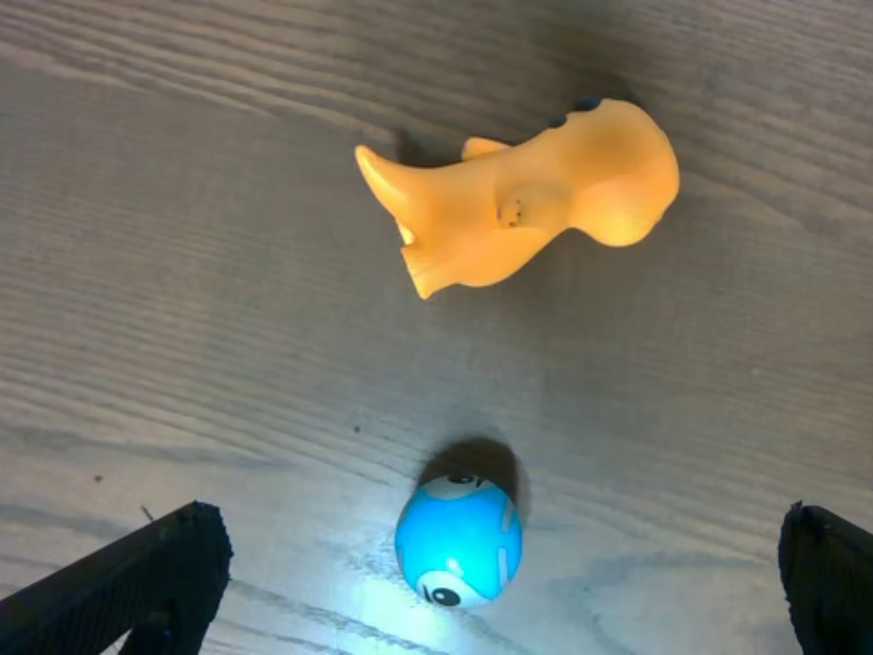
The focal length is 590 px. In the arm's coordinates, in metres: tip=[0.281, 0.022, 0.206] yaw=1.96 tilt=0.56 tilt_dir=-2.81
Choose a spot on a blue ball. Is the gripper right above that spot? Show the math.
Blue ball: pixel (459, 530)
Spot straight below the gripper: (480, 435)
Gap right in the picture ≈ -0.009 m
Gap up in the picture ≈ -0.036 m
Picture right, in the arm's axes = (cos(yaw), sin(yaw)) = (cos(1.96), sin(1.96)) = (-0.379, 0.925)
Picture up, in the arm's axes = (-sin(yaw), cos(yaw)) = (-0.925, -0.379)
Move = gap right × picture right + gap up × picture up = -0.009 × (-0.379, 0.925) + (-0.036) × (-0.925, -0.379) = (0.037, 0.005) m
New position = tip + move = (0.281, 0.022) + (0.037, 0.005) = (0.318, 0.027) m
Length of the move = √(0.037² + 0.005²) = 0.037 m
Lined up (within 0.02 m)? 0.037 ≥ 0.02, so no
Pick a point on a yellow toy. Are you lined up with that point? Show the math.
Yellow toy: pixel (588, 179)
Spot straight below the gripper: (480, 435)
Gap right in the picture ≈ 0.046 m
Gap up in the picture ≈ 0.117 m
Picture right, in the arm's axes = (cos(yaw), sin(yaw)) = (cos(1.96), sin(1.96)) = (-0.379, 0.925)
Picture up, in the arm's axes = (-sin(yaw), cos(yaw)) = (-0.925, -0.379)
Move = gap right × picture right + gap up × picture up = 0.046 × (-0.379, 0.925) + 0.117 × (-0.925, -0.379) = (-0.126, -0.002) m
New position = tip + move = (0.281, 0.022) + (-0.126, -0.002) = (0.155, 0.020) m
Length of the move = √((-0.126)² + (-0.002)²) = 0.126 m
Lined up (within 0.02 m)? 0.126 ≥ 0.02, so no
